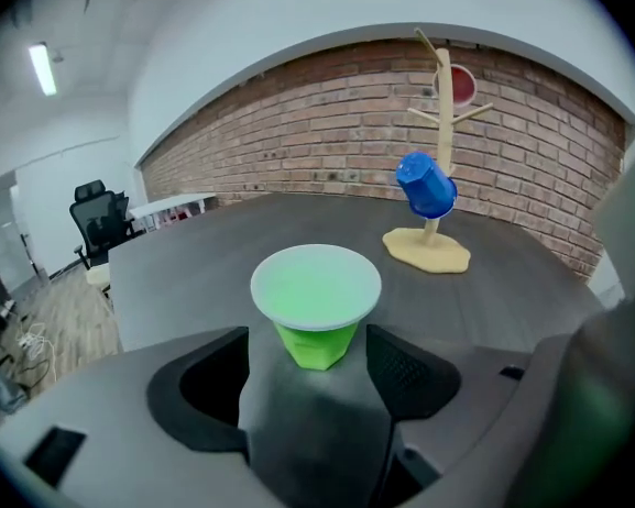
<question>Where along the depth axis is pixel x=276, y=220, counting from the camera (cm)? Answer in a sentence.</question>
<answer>Relative to the camera, pixel x=276, y=220 sits at a depth of 44.6cm.</answer>
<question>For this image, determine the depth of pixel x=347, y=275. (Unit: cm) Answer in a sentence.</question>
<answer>From where the picture was taken, pixel x=347, y=275 is about 12.1cm away.</answer>
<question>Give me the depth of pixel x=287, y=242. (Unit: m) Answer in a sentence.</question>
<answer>Measured from the camera, pixel x=287, y=242 is 0.320m away.</answer>
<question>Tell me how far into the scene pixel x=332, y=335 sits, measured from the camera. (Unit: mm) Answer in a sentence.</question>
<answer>Relative to the camera, pixel x=332, y=335 sits at a depth of 93mm.</answer>
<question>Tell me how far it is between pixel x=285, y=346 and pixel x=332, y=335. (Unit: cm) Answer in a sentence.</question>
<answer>Pixel x=285, y=346 and pixel x=332, y=335 sit about 6.5cm from each other.</answer>
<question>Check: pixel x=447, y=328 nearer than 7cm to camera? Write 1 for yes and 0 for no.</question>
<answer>0</answer>
